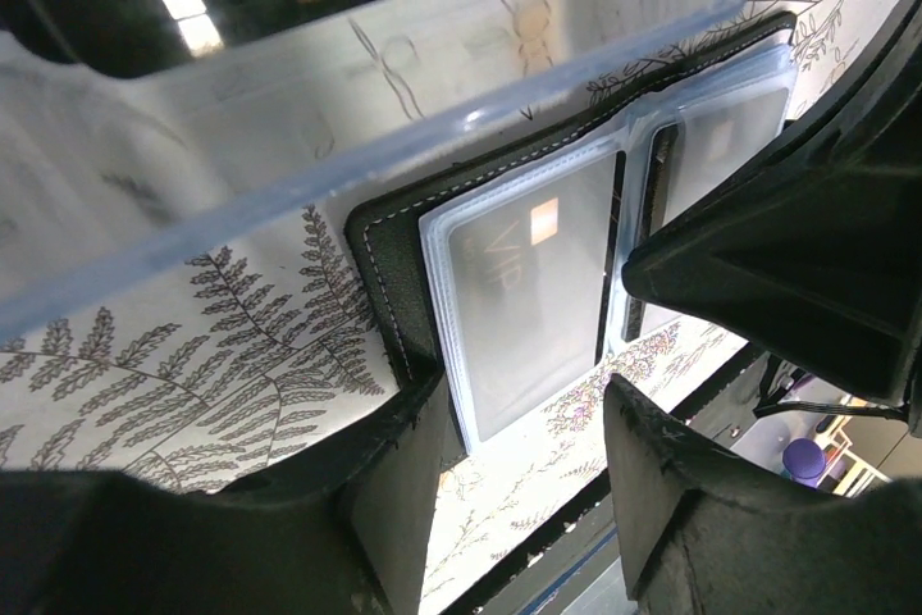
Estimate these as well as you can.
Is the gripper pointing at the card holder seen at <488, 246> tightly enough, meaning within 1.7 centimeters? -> no
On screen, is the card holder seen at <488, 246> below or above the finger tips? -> above
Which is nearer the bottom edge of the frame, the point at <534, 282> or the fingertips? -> the fingertips
